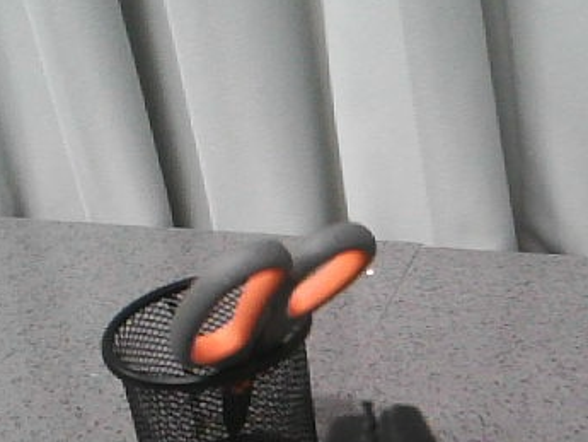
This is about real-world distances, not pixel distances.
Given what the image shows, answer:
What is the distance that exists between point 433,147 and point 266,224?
6.46 inches

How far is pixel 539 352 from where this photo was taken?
472 millimetres

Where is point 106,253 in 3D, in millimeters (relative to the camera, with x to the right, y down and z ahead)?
(-144, 25, 666)

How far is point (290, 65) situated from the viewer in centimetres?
63.1

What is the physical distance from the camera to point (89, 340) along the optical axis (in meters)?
0.551

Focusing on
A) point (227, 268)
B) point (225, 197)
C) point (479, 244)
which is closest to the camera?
point (227, 268)

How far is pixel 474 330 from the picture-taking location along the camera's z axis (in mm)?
503

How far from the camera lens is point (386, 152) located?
2.013ft

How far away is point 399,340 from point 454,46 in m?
0.203

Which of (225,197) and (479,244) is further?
(225,197)

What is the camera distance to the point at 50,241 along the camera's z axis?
0.699 metres

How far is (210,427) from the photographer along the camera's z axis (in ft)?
1.104

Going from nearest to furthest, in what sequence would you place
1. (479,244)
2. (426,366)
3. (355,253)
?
(355,253) → (426,366) → (479,244)

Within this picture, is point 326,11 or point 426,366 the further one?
point 326,11

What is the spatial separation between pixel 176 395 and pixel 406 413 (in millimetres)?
229

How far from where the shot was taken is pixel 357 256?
0.998 ft

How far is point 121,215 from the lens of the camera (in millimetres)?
726

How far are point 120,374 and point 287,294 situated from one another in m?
0.084

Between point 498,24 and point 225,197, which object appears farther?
point 225,197

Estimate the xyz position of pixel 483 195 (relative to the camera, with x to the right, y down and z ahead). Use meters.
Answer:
(0.138, -0.019, 0.601)

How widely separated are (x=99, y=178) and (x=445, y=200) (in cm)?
29.1

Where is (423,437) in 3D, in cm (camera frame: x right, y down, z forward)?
(1.6, 2.6, 10.0)

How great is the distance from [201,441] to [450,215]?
32.4cm
